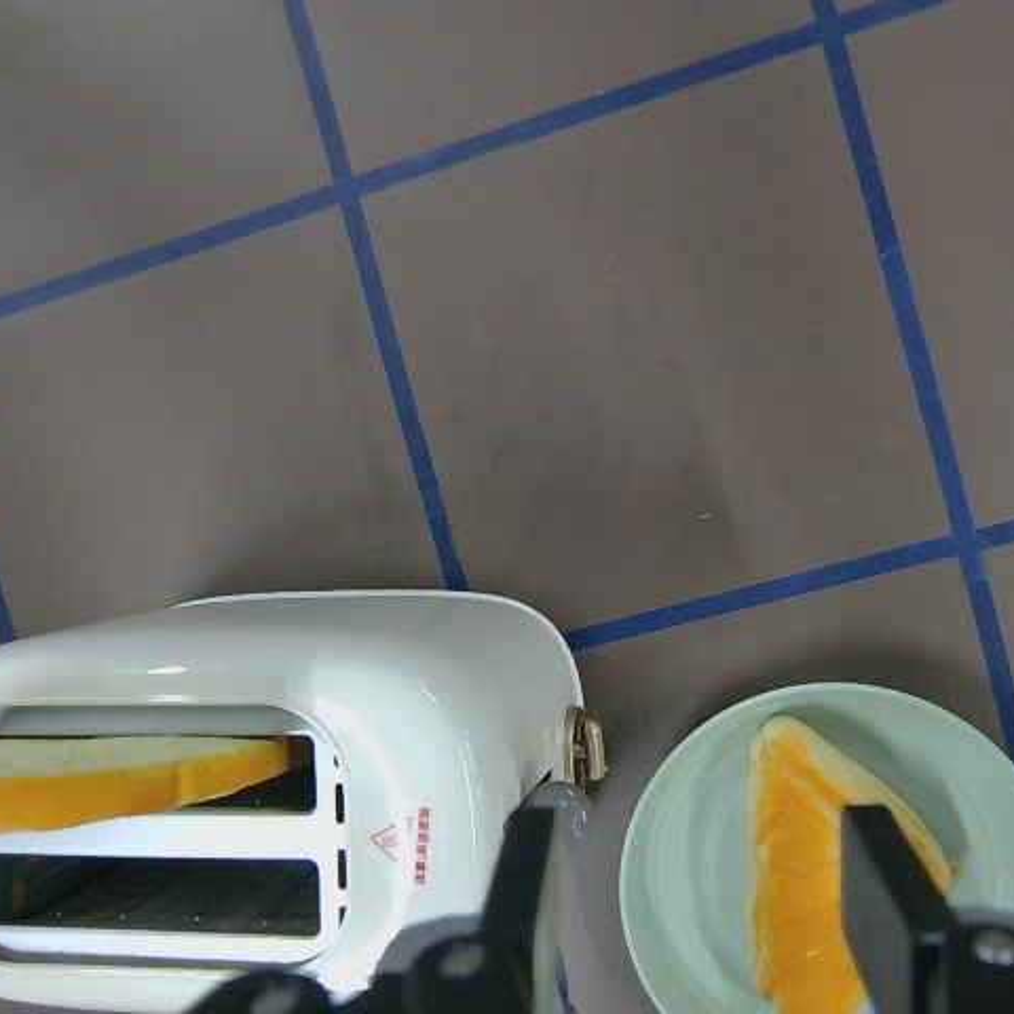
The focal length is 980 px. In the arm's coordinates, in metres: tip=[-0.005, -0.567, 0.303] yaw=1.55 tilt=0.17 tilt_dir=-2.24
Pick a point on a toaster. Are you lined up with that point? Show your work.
Toaster: pixel (425, 706)
Where the gripper would land: (739, 620)
Offset right in the picture ≈ -0.098 m
Offset up in the picture ≈ -0.007 m
Picture right, in the arm's axes = (cos(yaw), sin(yaw)) = (cos(1.55), sin(1.55)) = (0.021, 1.000)
Picture up, in the arm's axes = (-sin(yaw), cos(yaw)) = (-1.000, 0.021)
Move = offset right * picture right + offset up * picture up = -0.098 * (0.021, 1.000) + (-0.007) * (-1.000, 0.021) = (0.005, -0.098) m
New position = tip + move = (-0.005, -0.567) + (0.005, -0.098) = (0.000, -0.665) m
Distance to move = sqrt(0.005^2 + (-0.098)^2) = 0.098 m
Lined up (within 0.02 m)? 0.098 >= 0.02, so no
